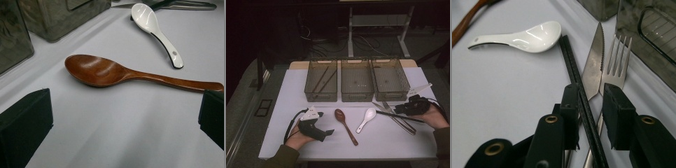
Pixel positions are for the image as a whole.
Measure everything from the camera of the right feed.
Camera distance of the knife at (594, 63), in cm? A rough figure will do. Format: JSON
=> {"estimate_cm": 17}
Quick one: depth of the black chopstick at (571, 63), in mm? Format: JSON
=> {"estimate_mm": 166}
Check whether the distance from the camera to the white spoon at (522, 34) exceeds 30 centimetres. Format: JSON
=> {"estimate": false}
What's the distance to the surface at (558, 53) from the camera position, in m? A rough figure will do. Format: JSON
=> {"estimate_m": 0.18}
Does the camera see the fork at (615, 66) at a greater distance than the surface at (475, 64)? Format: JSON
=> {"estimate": false}
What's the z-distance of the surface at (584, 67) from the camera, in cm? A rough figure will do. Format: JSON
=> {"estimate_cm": 17}
